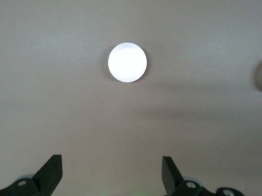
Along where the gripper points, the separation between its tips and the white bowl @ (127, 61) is 414 mm.
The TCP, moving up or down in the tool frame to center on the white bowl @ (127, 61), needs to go 160 mm up.
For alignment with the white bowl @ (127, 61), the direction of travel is right.
